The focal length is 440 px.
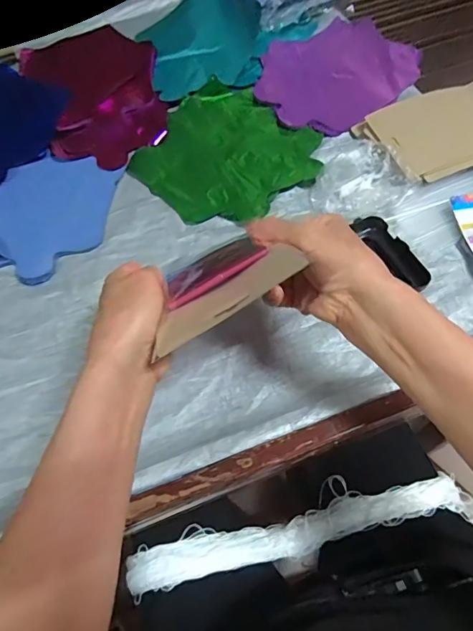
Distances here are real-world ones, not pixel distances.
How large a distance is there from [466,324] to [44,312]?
0.47m

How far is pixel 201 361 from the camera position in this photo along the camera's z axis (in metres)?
0.46

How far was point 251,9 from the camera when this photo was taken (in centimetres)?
68.8

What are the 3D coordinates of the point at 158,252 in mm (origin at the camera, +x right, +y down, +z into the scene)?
(-95, -77, 537)

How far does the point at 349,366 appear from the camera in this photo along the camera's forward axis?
1.448 ft

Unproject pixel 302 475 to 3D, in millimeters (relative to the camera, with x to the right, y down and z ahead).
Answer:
(152, 369, 1016)

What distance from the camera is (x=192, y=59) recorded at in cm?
70.2

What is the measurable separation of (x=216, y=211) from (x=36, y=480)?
1.269ft

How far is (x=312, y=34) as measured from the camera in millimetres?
755

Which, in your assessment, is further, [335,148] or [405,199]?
[335,148]

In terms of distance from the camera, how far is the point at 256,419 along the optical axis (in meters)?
0.42

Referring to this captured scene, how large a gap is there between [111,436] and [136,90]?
1.970 feet

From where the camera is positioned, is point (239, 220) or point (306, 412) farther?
point (239, 220)

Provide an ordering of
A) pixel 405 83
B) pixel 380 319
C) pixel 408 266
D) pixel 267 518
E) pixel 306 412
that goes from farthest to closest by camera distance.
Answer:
pixel 267 518, pixel 405 83, pixel 408 266, pixel 306 412, pixel 380 319

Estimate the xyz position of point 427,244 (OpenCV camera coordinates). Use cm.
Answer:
(22.3, -8.2, 51.2)

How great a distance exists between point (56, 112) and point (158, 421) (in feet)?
1.72

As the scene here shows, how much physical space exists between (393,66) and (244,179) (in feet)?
1.02

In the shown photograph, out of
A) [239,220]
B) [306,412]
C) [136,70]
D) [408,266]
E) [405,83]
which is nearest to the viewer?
[306,412]

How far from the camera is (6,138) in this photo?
65.1cm

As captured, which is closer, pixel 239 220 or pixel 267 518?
pixel 239 220

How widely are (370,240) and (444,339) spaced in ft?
0.75

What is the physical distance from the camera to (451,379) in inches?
12.15

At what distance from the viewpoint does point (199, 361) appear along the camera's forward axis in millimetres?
463
